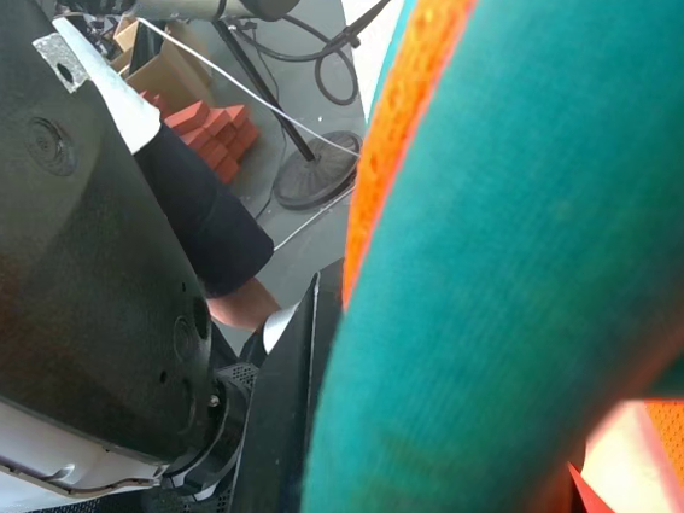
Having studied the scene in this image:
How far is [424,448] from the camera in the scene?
0.178 feet

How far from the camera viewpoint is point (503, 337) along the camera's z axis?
5.1cm

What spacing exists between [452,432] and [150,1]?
14.90 inches

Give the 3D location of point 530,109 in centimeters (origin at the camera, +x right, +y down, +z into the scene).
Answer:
(1.8, -1.4, 4.6)

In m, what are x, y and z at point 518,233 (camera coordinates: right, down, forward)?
(0.018, -0.002, 0.049)

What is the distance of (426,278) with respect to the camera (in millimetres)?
53

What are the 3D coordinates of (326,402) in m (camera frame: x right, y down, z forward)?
(-0.002, 0.019, 0.062)

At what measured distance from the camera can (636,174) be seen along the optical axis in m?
0.04

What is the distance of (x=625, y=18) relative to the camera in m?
0.04

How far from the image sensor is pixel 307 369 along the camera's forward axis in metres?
0.07

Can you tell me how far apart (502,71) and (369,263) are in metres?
0.03

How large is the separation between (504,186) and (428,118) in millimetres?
12

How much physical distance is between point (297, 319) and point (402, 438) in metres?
0.03

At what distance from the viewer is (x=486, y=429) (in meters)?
0.05

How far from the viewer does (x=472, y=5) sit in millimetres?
49

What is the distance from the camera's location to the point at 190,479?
251 mm

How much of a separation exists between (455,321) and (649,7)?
0.03m
